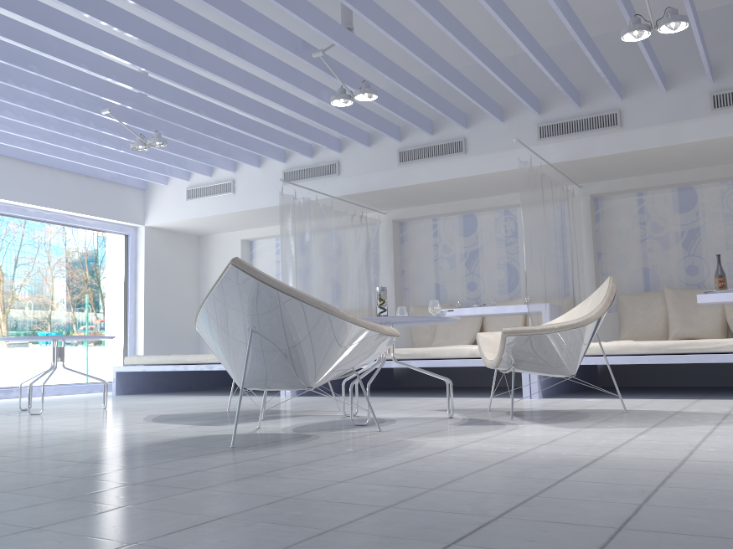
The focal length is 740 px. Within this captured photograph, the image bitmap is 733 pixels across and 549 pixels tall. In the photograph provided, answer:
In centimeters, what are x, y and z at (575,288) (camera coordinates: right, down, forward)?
(196, 13, 704)

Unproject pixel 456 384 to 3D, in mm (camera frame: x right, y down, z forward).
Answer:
(961, 1172, 7959)

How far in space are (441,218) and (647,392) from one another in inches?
125

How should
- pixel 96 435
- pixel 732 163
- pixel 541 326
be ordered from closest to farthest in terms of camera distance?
pixel 96 435 < pixel 541 326 < pixel 732 163

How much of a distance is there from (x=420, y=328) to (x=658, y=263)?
8.10ft

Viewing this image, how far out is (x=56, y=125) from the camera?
6712 mm

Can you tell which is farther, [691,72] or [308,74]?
[308,74]

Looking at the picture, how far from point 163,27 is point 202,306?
3718 millimetres

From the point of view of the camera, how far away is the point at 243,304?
10.00 ft

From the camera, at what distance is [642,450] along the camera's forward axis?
2569 mm

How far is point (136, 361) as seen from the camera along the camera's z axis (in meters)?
7.55

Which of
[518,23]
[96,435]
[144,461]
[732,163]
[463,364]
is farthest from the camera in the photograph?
[732,163]

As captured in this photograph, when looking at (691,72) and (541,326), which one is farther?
(691,72)

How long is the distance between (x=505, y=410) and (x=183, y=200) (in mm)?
5494

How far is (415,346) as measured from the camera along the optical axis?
317 inches

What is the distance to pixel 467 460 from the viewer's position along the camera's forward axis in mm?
2412

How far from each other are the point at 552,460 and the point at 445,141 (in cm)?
511

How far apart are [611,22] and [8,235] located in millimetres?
7488

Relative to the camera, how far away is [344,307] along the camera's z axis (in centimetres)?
762

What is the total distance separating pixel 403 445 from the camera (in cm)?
285

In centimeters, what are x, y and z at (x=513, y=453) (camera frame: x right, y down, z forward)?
(50, 61, 257)

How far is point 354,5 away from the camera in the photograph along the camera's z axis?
4.51 m

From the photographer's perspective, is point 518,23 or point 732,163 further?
point 732,163
